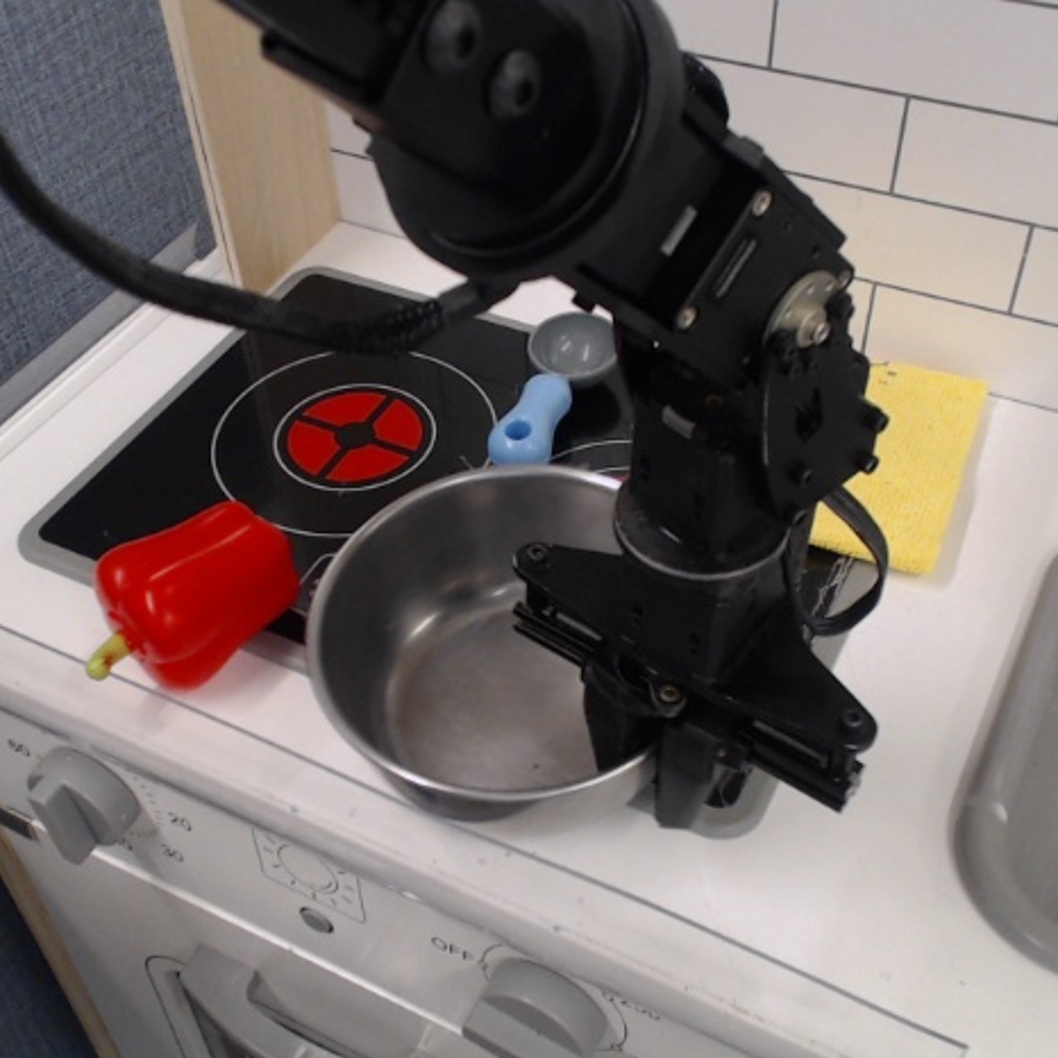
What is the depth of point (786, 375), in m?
0.259
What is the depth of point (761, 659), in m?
0.343
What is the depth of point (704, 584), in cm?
30.4
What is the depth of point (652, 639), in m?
0.338
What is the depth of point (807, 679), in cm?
33.8
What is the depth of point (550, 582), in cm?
36.0
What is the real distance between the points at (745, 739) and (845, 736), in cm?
3.1
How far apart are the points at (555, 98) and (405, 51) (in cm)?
2.6
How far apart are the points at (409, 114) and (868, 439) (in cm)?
16.3
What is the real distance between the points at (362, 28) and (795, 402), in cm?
13.2
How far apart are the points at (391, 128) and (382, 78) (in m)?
0.009
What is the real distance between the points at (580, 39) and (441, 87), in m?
0.024
